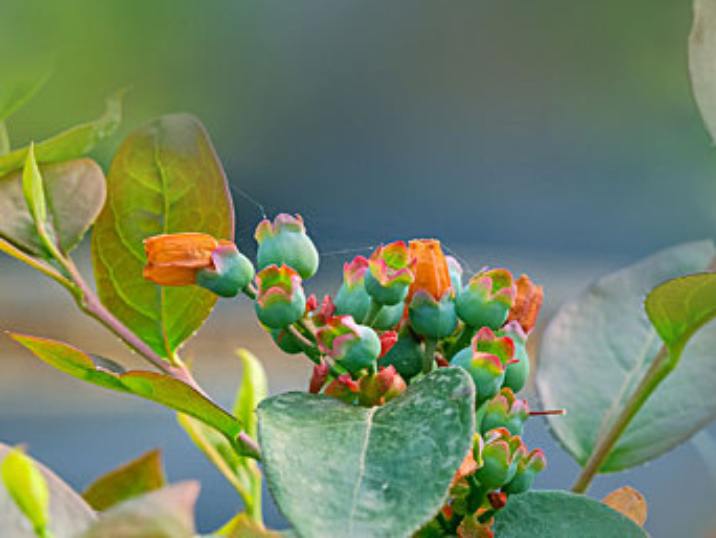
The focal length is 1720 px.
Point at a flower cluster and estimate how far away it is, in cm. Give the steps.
Location: (392, 340)
Endpoints: (162, 235), (543, 457)
Apparent size = √((543 - 162)² + (457 - 235)²) = 441 px
Real size ≈ 4.9 cm
Depth = focal length × real size / apparent size = 1720 × 4.9 / 441 = 19.1 cm
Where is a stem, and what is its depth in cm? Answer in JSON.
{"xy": [714, 264], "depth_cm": 23.8}
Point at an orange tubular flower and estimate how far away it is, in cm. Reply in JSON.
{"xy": [176, 256], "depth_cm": 19.0}
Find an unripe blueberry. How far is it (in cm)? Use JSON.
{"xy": [486, 363], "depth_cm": 18.7}
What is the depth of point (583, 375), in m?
0.26
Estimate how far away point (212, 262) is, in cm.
19.2
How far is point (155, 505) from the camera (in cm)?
14.7
